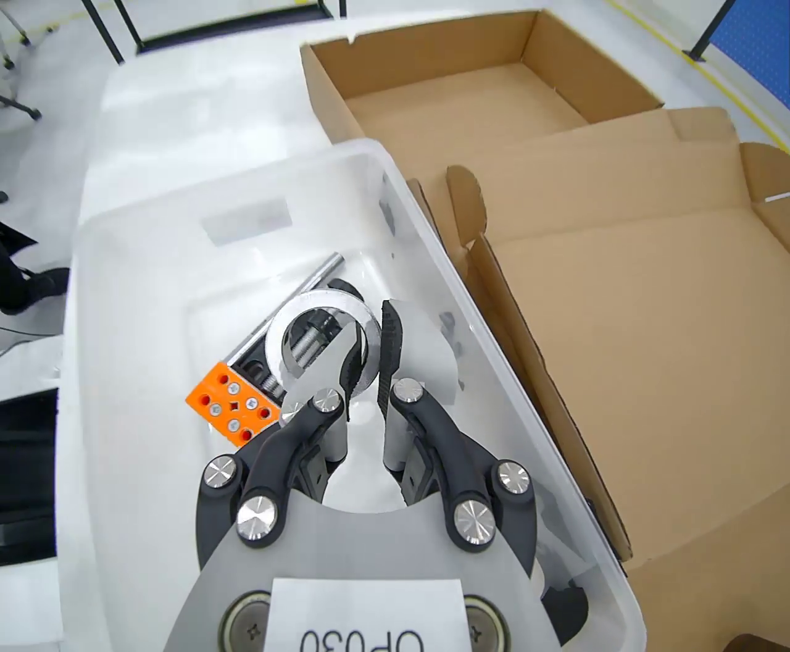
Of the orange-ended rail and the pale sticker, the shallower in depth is the orange-ended rail.
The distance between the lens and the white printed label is 4.7 centimetres.
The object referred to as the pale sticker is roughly 5.9 centimetres long.
